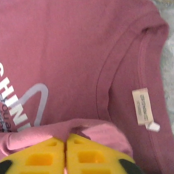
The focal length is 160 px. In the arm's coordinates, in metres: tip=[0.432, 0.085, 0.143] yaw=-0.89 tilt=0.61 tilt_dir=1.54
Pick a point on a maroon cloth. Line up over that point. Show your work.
Maroon cloth: at (55, 36)
Going straight down, the gripper lands at: (111, 103)
Offset right in the image ~ -0.077 m
Offset up in the image ~ 0.092 m
Image right, in the arm's axes = (cos(yaw), sin(yaw)) = (cos(-0.89), sin(-0.89)) = (0.629, -0.777)
Image up, in the arm's axes = (-sin(yaw), cos(yaw)) = (0.777, 0.629)
Move = offset right * image right + offset up * image up = -0.077 * (0.629, -0.777) + 0.092 * (0.777, 0.629) = (0.023, 0.118) m
New position = tip + move = (0.432, 0.085) + (0.023, 0.118) = (0.455, 0.203) m
Length of the move = sqrt(0.023**2 + 0.118**2) = 0.120 m
Lined up before moving (within 0.02 m)? 0.120 >= 0.02, so no
